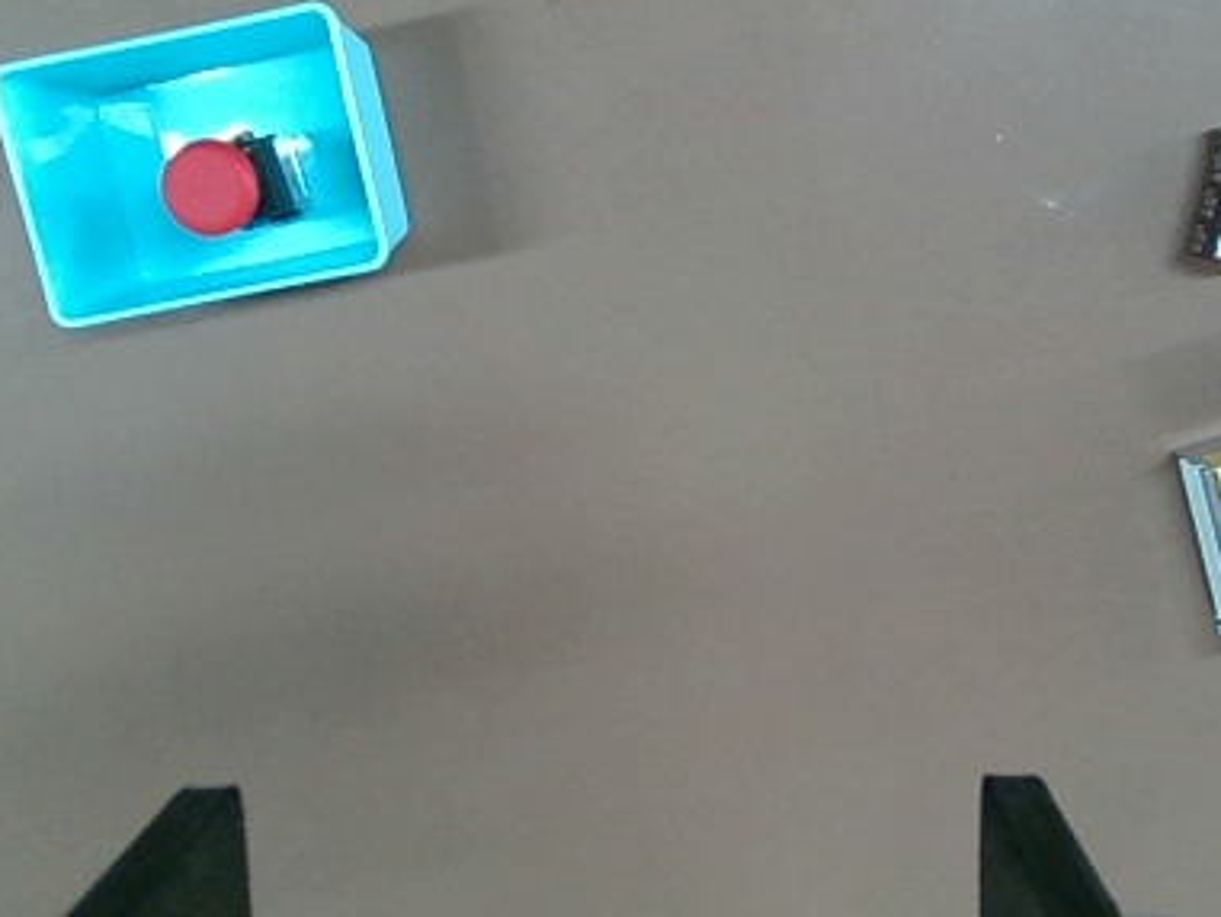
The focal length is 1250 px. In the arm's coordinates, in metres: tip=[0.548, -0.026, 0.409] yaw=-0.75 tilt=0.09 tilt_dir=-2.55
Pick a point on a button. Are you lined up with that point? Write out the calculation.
Button: at (206, 187)
Spot straight below the gripper: (695, 316)
Error right in the image ~ -0.192 m
Error up in the image ~ 0.067 m
Image right, in the arm's axes = (cos(yaw), sin(yaw)) = (cos(-0.75), sin(-0.75)) = (0.732, -0.682)
Image up, in the arm's axes = (-sin(yaw), cos(yaw)) = (0.682, 0.732)
Move = error right * image right + error up * image up = -0.192 * (0.732, -0.682) + 0.067 * (0.682, 0.732) = (-0.095, 0.180) m
Goal = tip + move = (0.548, -0.026) + (-0.095, 0.180) = (0.453, 0.154) m
Length of the move = sqrt((-0.095)**2 + 0.180**2) = 0.204 m
Lined up (within 0.02 m)? 0.204 >= 0.02, so no
